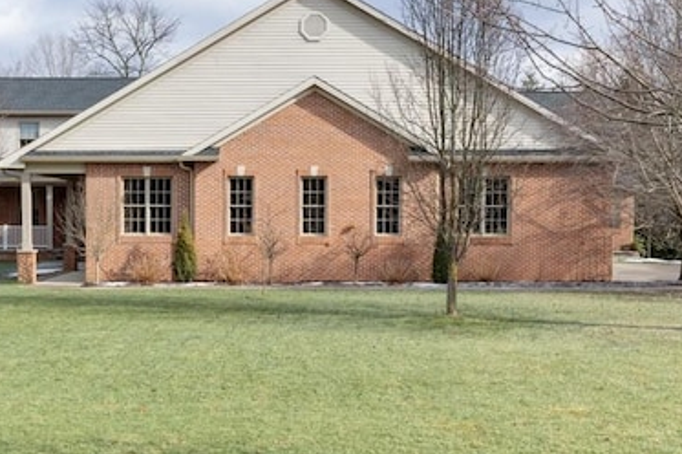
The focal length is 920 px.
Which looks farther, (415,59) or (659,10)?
(415,59)

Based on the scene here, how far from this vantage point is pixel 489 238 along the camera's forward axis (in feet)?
83.1

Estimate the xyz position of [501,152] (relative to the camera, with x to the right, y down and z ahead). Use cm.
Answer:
(409, -191, 2400)

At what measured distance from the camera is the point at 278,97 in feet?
82.3

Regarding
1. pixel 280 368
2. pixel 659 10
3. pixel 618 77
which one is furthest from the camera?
pixel 280 368

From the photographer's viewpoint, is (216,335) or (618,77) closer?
(618,77)

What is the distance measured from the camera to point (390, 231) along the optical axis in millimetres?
25274

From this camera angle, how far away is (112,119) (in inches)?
1013

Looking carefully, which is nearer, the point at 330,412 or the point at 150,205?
the point at 330,412

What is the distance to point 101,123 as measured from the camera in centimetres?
2570

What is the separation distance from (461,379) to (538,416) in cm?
197

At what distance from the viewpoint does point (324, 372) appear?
38.5 ft

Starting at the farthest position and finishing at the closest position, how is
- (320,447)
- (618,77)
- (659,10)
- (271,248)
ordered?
(271,248)
(320,447)
(659,10)
(618,77)

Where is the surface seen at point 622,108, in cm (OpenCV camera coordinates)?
(136, -57, 458)

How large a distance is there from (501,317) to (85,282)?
12.1m

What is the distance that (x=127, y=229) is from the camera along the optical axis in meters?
25.2

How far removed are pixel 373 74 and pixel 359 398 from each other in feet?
57.3

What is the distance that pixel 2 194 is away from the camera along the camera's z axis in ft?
123

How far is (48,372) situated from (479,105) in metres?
9.09

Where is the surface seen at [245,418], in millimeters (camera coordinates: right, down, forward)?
(-951, 1894, 9255)

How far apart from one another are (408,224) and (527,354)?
1189 centimetres

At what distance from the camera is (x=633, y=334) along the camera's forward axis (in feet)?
51.1

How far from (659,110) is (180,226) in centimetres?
2167
